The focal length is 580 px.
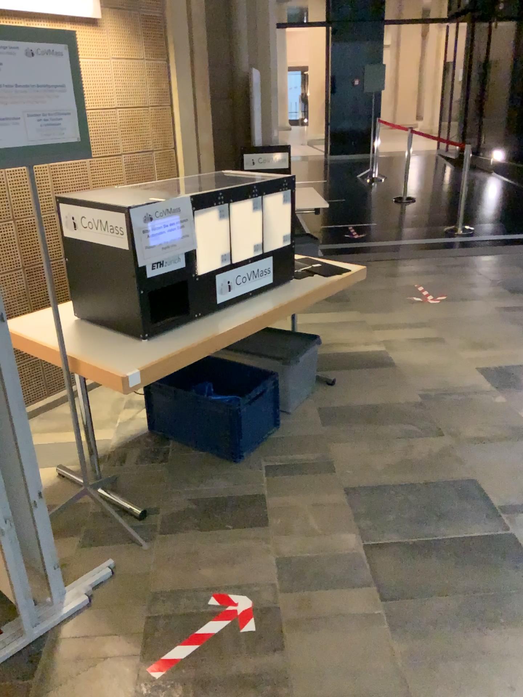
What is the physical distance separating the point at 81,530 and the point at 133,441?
0.71 m

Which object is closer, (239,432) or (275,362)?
(239,432)

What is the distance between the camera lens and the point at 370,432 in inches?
116

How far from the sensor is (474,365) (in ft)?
11.9

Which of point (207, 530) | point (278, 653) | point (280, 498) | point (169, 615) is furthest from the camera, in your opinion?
point (280, 498)

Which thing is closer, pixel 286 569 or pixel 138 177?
pixel 286 569

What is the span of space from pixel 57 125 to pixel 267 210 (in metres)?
1.07

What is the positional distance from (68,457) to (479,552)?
188 cm

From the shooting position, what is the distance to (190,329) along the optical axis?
2.33 metres

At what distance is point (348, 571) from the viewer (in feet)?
6.82

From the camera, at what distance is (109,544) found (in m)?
2.24

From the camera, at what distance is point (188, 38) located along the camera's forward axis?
3.60 metres

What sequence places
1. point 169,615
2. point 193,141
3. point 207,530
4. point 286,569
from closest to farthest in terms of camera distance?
point 169,615
point 286,569
point 207,530
point 193,141

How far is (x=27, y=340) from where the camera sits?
7.74 feet

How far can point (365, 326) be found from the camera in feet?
14.2

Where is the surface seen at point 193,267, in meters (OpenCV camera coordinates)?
(-0.28, -0.31, 2.38)

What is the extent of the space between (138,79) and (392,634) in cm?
313

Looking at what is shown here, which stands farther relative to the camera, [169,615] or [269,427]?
[269,427]

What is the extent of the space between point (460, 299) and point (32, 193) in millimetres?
3436

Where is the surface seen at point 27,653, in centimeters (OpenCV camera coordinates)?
(-73, 98, 181)

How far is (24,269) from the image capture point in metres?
3.00

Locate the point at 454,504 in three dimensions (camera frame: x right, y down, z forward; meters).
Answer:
(0.80, 0.67, 2.39)

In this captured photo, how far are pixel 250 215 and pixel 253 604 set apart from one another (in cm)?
159
